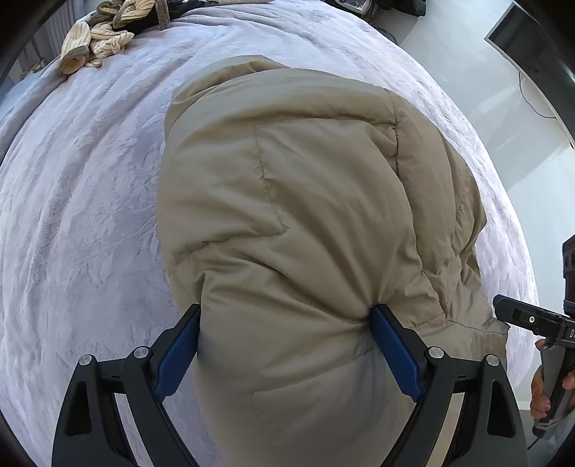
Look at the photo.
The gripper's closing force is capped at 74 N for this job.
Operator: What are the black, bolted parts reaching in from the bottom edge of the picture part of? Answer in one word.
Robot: Gripper
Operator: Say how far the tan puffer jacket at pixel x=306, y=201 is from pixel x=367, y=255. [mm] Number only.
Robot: 37
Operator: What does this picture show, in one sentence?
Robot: It shows black gripper fingers positioned over a crumpled olive-tan fabric item on a pale cloth surface.
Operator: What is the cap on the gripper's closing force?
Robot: The closing force is capped at 74 N.
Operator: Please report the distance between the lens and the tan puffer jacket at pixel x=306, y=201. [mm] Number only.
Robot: 90
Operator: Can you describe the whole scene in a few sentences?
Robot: A crumpled, shiny olive-tan piece of fabric lies in a heap on a pale, wrinkled cloth surface. Two black gripper fingers reach in from the bottom edge, and part of another black device with a hand near it is visible at the right. A few other items are partly visible along the top edge.
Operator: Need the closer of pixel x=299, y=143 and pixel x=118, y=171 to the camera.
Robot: pixel x=299, y=143
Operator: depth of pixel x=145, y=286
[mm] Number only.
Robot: 170
